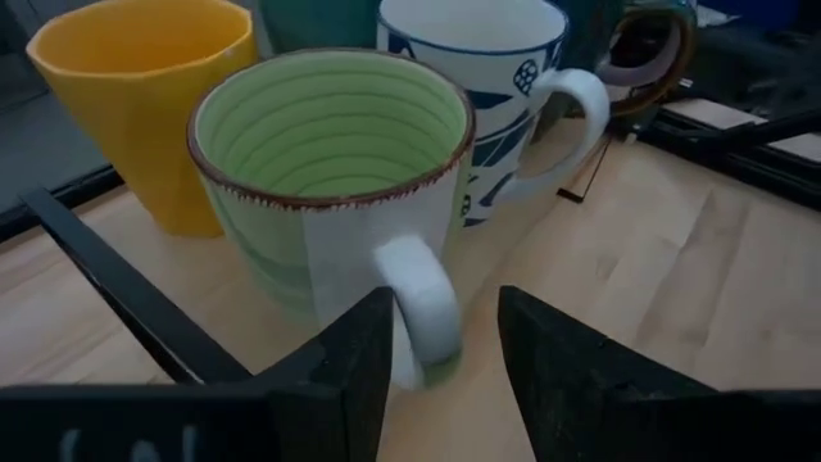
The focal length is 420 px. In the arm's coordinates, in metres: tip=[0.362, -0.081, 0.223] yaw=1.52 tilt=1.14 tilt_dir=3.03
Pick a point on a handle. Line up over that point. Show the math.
Handle: pixel (429, 322)
Where the gripper would land: (451, 307)
Gap right in the image ≈ -0.006 m
Gap up in the image ≈ -0.004 m
Image right, in the arm's axes = (cos(yaw), sin(yaw)) = (cos(1.52), sin(1.52)) = (0.051, 0.999)
Image up, in the arm's axes = (-sin(yaw), cos(yaw)) = (-0.999, 0.051)
Move = gap right × image right + gap up × image up = -0.006 × (0.051, 0.999) + (-0.004) × (-0.999, 0.051) = (0.004, -0.006) m
New position = tip + move = (0.362, -0.081) + (0.004, -0.006) = (0.366, -0.087) m
Length of the move = √(0.004² + (-0.006)²) = 0.007 m
Already lined up (within 0.02 m)? 0.007 < 0.02, so yes
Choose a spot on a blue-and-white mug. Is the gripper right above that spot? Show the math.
Blue-and-white mug: pixel (500, 51)
Where the gripper would land: (451, 307)
Gap right in the image ≈ 0.019 m
Gap up in the image ≈ 0.092 m
Image right, in the arm's axes = (cos(yaw), sin(yaw)) = (cos(1.52), sin(1.52)) = (0.051, 0.999)
Image up, in the arm's axes = (-sin(yaw), cos(yaw)) = (-0.999, 0.051)
Move = gap right × image right + gap up × image up = 0.019 × (0.051, 0.999) + 0.092 × (-0.999, 0.051) = (-0.091, 0.024) m
New position = tip + move = (0.362, -0.081) + (-0.091, 0.024) = (0.271, -0.057) m
Length of the move = √((-0.091)² + 0.024²) = 0.094 m
Lined up (within 0.02 m)? 0.094 ≥ 0.02, so no
